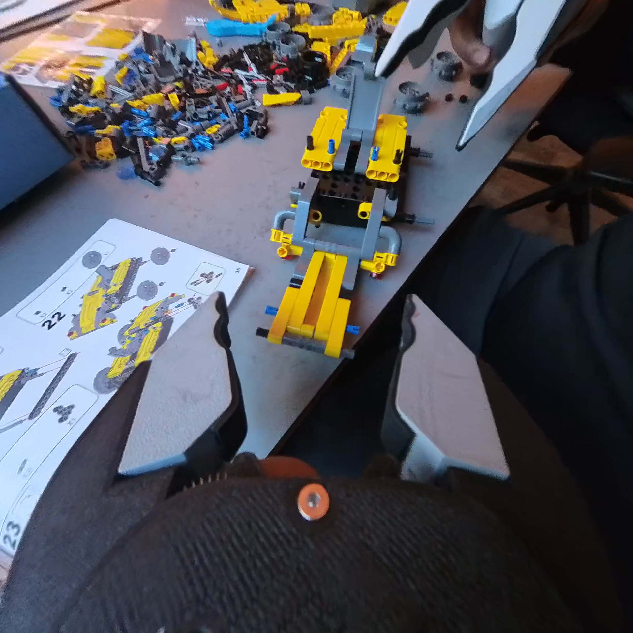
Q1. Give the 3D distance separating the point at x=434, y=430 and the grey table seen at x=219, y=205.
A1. It's about 22.3 centimetres.

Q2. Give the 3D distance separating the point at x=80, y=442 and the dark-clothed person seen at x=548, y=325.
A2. It's about 27.4 centimetres.

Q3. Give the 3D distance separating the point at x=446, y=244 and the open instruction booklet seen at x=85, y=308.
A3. It's about 35.4 centimetres.

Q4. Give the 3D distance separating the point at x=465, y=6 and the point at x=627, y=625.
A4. It's about 40.3 centimetres.

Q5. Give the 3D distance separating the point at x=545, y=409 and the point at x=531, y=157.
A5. It's about 157.6 centimetres.

